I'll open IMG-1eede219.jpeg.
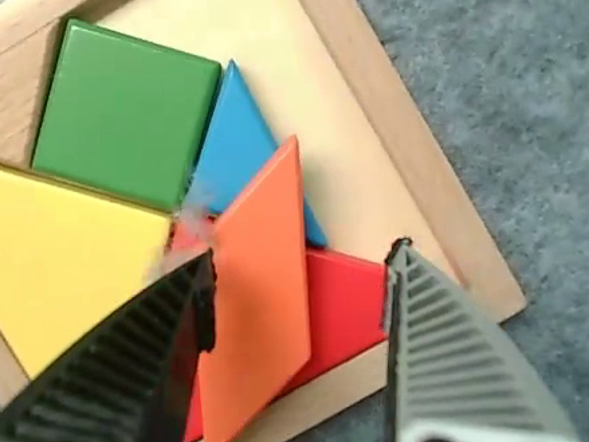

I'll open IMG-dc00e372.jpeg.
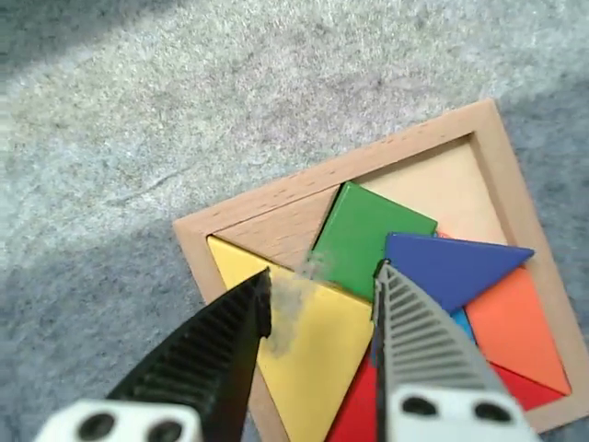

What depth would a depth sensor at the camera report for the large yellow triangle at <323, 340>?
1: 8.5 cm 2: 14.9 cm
2
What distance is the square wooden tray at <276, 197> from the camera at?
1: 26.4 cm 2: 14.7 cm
2
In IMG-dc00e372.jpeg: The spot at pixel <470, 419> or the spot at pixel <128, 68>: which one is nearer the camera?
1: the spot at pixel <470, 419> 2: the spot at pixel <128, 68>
1
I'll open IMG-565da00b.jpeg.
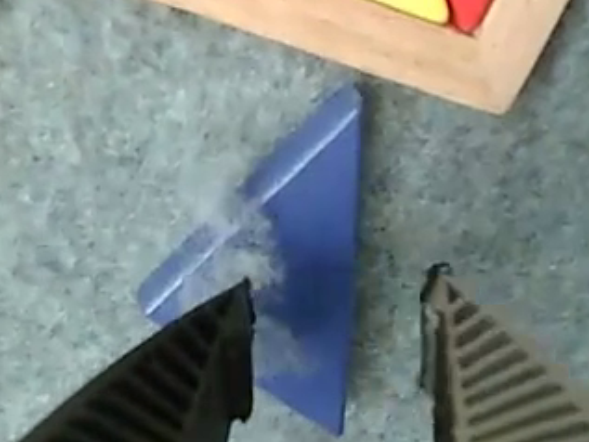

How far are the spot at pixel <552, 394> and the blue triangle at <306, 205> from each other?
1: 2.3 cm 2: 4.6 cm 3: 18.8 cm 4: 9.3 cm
2
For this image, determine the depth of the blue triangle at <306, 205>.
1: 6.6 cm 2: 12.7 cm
2
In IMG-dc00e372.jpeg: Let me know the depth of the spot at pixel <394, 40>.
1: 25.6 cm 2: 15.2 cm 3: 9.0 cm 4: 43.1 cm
2
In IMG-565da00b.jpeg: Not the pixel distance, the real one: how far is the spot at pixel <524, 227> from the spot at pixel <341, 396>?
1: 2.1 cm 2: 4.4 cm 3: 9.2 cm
2
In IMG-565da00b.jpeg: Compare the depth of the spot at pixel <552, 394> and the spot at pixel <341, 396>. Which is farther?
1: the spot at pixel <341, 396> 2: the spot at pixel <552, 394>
1
